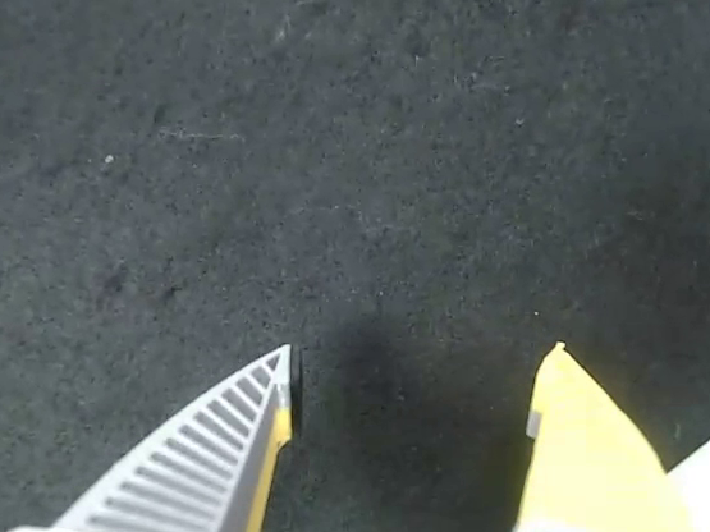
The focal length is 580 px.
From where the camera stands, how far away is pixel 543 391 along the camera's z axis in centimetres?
11.6

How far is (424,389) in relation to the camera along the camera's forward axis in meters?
0.145

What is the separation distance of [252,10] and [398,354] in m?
0.092

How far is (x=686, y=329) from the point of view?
148 millimetres

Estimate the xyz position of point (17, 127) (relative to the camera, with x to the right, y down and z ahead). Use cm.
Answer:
(-8.3, -3.4, 14.1)

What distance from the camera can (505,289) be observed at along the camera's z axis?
146 mm

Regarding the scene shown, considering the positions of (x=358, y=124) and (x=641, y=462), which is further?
(x=358, y=124)

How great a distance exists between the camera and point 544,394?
11.5 centimetres

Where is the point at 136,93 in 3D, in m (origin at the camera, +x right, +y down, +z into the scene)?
(-0.054, -0.042, 0.142)

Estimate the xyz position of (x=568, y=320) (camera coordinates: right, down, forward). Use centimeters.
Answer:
(5.3, 1.3, 14.7)

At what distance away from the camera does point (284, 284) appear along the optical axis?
14.3cm

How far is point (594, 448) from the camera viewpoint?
9.8 centimetres

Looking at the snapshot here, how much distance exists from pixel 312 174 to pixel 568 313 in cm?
7.2

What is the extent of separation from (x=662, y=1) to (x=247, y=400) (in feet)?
0.451

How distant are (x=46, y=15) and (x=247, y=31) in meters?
0.050

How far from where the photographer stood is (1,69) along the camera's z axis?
14.1 cm

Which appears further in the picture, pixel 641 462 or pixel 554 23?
pixel 554 23

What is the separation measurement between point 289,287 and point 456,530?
0.073 metres

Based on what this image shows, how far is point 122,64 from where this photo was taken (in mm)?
142

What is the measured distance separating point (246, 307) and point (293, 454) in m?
0.038
